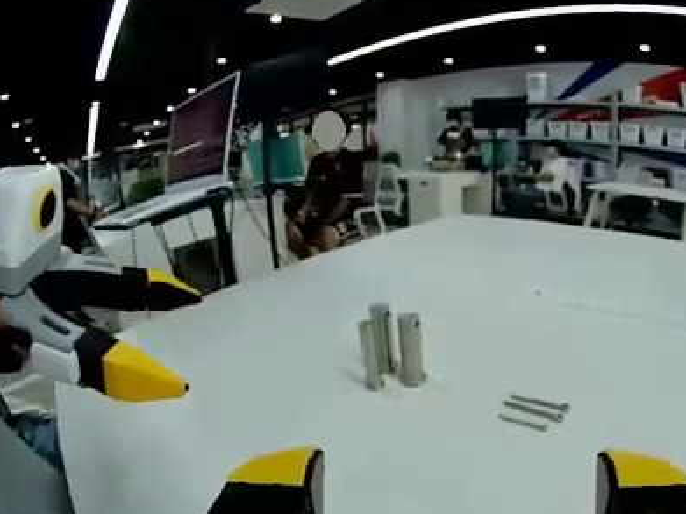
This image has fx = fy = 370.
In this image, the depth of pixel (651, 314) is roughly 35.5 centimetres.
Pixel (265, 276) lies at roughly 69.9 centimetres from the camera.
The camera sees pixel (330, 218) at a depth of 254.9 centimetres.
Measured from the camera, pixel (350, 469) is 22.7 centimetres away.
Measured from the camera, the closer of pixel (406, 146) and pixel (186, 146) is pixel (186, 146).
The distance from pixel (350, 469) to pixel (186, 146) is 85.9 centimetres.
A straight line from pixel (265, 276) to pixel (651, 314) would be 64.3 centimetres long.
